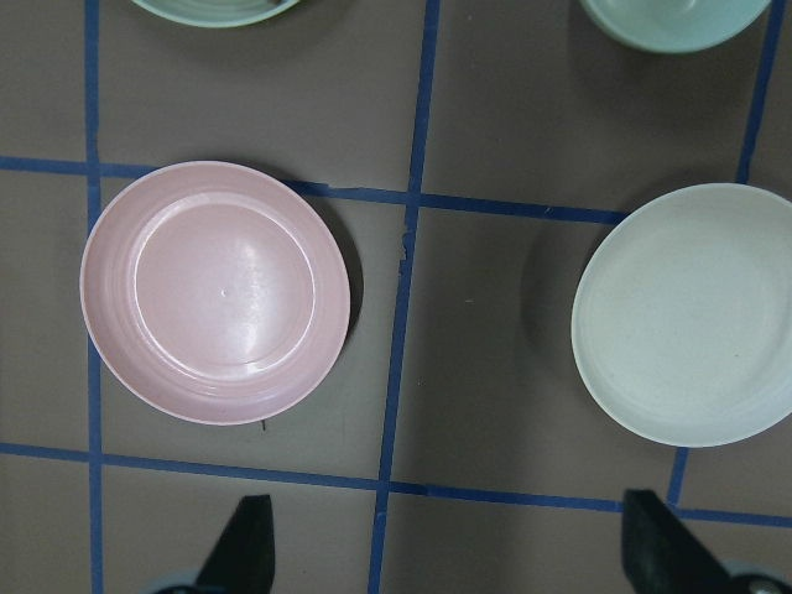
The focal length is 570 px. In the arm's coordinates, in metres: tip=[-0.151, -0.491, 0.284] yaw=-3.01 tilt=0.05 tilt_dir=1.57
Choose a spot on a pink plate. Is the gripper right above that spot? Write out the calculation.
Pink plate: at (214, 291)
Going straight down, the gripper lands at: (420, 309)
Gap right in the picture ~ -0.162 m
Gap up in the picture ~ 0.018 m
Picture right, in the arm's axes = (cos(yaw), sin(yaw)) = (cos(-3.01), sin(-3.01)) = (-0.991, -0.131)
Picture up, in the arm's axes = (-sin(yaw), cos(yaw)) = (0.131, -0.991)
Move = gap right * picture right + gap up * picture up = -0.162 * (-0.991, -0.131) + 0.018 * (0.131, -0.991) = (0.163, 0.003) m
Target = tip + move = (-0.151, -0.491) + (0.163, 0.003) = (0.012, -0.488) m
Distance to move = sqrt(0.163**2 + 0.003**2) = 0.163 m
Lined up (within 0.02 m)? 0.163 >= 0.02, so no
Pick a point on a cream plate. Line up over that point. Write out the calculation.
Cream plate: at (686, 332)
Going straight down, the gripper lands at: (420, 309)
Gap right in the picture ~ 0.206 m
Gap up in the picture ~ -0.020 m
Picture right, in the arm's axes = (cos(yaw), sin(yaw)) = (cos(-3.01), sin(-3.01)) = (-0.991, -0.131)
Picture up, in the arm's axes = (-sin(yaw), cos(yaw)) = (0.131, -0.991)
Move = gap right * picture right + gap up * picture up = 0.206 * (-0.991, -0.131) + (-0.020) * (0.131, -0.991) = (-0.207, -0.007) m
Target = tip + move = (-0.151, -0.491) + (-0.207, -0.007) = (-0.358, -0.498) m
Distance to move = sqrt((-0.207)**2 + (-0.007)**2) = 0.207 m
Lined up before moving (within 0.02 m)? 0.207 >= 0.02, so no
